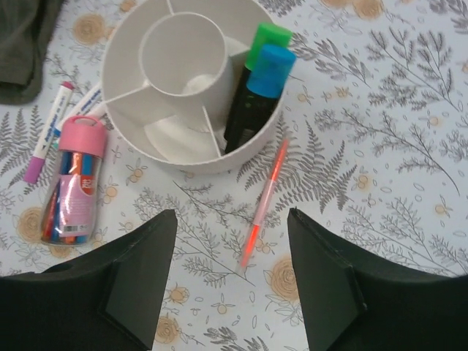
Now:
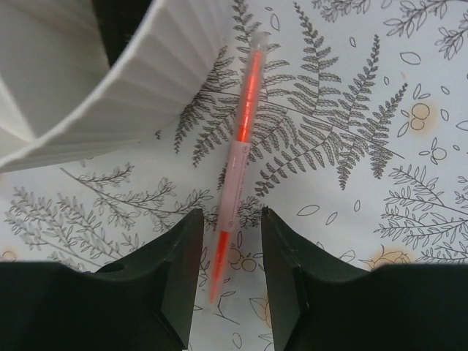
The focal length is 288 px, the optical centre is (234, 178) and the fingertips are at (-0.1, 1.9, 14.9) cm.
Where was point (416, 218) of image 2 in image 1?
[359, 234]
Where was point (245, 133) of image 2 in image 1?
[275, 176]
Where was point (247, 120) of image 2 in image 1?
[277, 170]
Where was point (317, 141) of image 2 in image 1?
[310, 186]
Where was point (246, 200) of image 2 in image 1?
[270, 212]
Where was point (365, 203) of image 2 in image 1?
[333, 223]
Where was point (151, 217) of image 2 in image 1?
[216, 214]
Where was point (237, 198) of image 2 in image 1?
[266, 208]
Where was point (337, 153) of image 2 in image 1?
[320, 194]
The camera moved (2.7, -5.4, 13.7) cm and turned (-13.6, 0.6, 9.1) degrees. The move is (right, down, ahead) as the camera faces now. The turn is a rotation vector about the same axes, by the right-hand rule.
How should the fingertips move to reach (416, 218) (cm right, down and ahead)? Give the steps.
Match in image 1: (359, 234)
Lens distortion: small
Corrected for the turn = (359, 234) rotated by (13.6, -0.6, -9.1) degrees = (356, 145)
Disparity in y = 145 - 218 = -73 px
Pixels from centre = 145 - 178 = -33 px
Depth = (focal length · move down - pixels from centre · move ahead) / disparity = (288 · (-5.4) - (-33) · 13.7) / (-73) = (-1555.2 - (-452.1)) / (-73) = -1103.1 / (-73) = 15.1 cm
Right of the camera = (x - centre x) · depth / focal length = (416 - 234) · 15.1 / 288 = 9.5 cm
Down from the camera = (y - centre y) · depth / focal length = (218 - 178) · 15.1 / 288 = 2.1 cm
Offset = (right, down, depth) - fingertips = (9.5, 2.1, 15.1) - (-0.1, 1.9, 14.9) = (9.6, 0.2, 0.2) cm
Would the fingertips close on that exact spot? no
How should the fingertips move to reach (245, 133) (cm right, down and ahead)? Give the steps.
Match in image 1: (275, 176)
Lens distortion: small
Corrected for the turn = (275, 176) rotated by (13.6, -0.6, -9.1) degrees = (267, 100)
Disparity in y = 100 - 133 = -33 px
Pixels from centre = 100 - 178 = -78 px
Depth = (focal length · move down - pixels from centre · move ahead) / disparity = (288 · (-5.4) - (-78) · 13.7) / (-33) = (-1555.2 - (-1068.6)) / (-33) = -486.6 / (-33) = 14.7 cm
Right of the camera = (x - centre x) · depth / focal length = (245 - 234) · 14.7 / 288 = 0.6 cm
Down from the camera = (y - centre y) · depth / focal length = (133 - 178) · 14.7 / 288 = -2.3 cm
Offset = (right, down, depth) - fingertips = (0.6, -2.3, 14.7) - (-0.1, 1.9, 14.9) = (0.7, -4.2, -0.2) cm
Would the fingertips close on that exact spot? no
